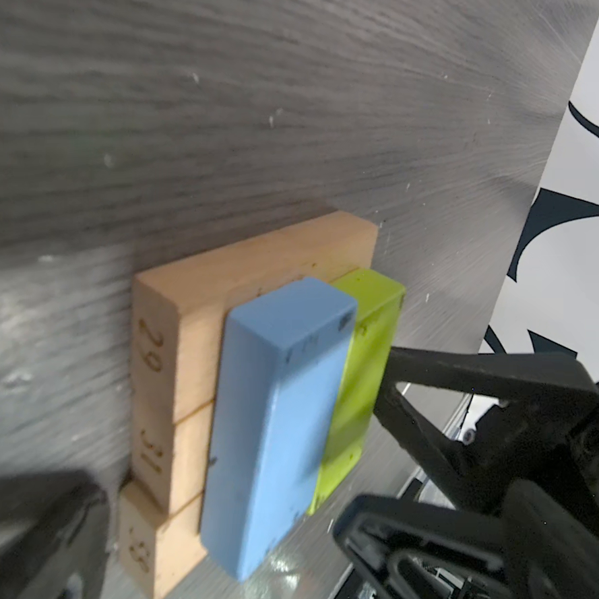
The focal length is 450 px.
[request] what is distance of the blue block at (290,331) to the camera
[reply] 3.5 in.
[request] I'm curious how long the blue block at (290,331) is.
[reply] 2.6 in.
